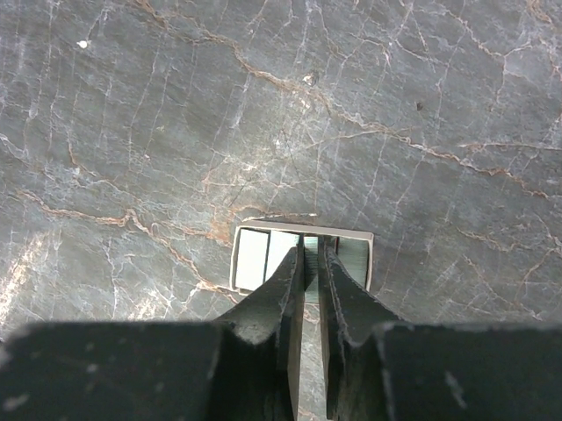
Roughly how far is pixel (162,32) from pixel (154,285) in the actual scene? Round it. 12 cm
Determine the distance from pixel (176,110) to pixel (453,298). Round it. 14 cm
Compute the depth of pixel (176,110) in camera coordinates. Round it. 17 cm
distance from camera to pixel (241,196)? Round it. 17 cm
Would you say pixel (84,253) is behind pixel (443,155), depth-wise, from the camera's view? yes
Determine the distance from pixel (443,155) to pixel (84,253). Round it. 17 cm
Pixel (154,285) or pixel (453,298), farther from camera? pixel (154,285)
